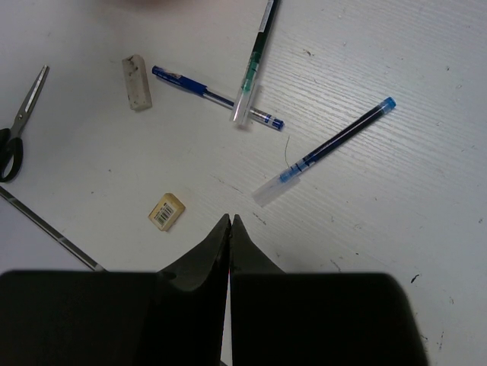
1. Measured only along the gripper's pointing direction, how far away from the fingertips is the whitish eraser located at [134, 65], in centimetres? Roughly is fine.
~21 cm
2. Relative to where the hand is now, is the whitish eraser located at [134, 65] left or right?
Left
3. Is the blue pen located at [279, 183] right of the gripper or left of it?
Right
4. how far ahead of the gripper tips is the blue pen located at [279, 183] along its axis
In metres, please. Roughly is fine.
~0.09 m
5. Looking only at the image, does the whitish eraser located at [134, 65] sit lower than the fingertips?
No
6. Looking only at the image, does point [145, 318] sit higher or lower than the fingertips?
Lower
